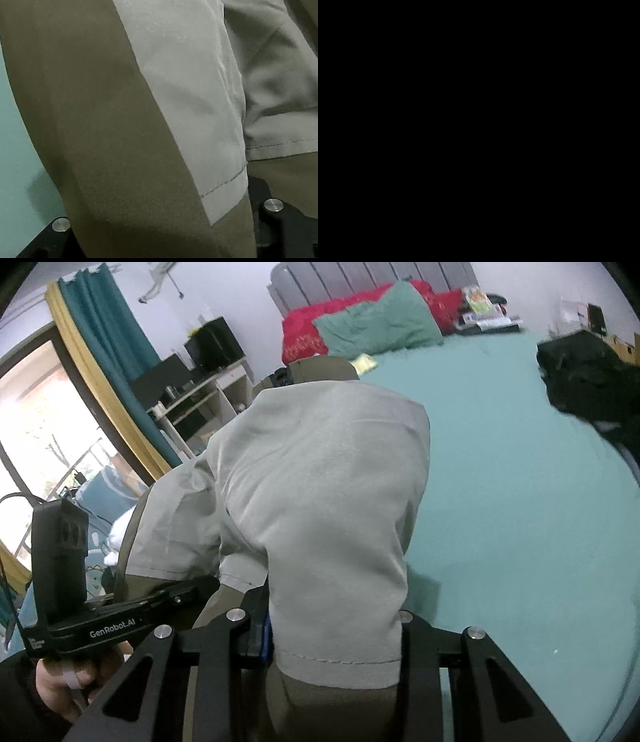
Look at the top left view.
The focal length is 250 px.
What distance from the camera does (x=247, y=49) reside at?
14.2cm

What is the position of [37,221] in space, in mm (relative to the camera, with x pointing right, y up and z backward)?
(-109, -84, -192)

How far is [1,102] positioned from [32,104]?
224 mm

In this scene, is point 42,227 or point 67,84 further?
point 42,227

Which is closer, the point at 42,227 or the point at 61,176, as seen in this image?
the point at 61,176

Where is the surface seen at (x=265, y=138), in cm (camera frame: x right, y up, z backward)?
(6.3, -0.7, -14.1)

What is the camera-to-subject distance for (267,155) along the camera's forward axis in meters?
0.14

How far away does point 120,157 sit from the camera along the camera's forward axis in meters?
0.06

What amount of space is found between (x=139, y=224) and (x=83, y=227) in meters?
0.01

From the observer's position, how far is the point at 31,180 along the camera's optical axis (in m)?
0.21

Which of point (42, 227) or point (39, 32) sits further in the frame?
point (42, 227)

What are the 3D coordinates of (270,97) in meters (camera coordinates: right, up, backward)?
(0.068, 0.018, -0.142)

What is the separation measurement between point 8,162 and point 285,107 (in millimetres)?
239

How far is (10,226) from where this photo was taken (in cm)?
18.3

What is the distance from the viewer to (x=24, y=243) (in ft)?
0.59

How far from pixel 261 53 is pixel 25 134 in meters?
0.22

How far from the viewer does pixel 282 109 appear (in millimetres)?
144

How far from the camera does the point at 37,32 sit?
0.06m

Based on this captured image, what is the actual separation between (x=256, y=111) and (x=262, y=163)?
3.2cm

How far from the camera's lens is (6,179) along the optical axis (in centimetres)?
20.1
